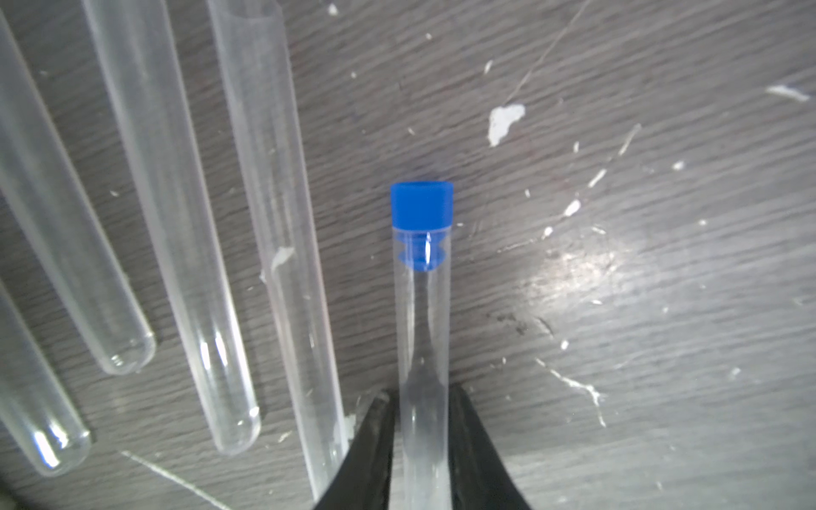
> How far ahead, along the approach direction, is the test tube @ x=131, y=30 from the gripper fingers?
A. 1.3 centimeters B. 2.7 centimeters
B.
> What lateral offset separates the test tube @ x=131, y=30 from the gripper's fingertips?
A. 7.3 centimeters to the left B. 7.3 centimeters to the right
A.
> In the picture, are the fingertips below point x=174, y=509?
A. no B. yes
A.
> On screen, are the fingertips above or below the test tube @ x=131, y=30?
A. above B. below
B.
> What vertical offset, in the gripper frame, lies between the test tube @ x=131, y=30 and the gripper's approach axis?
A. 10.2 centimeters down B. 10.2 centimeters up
B.
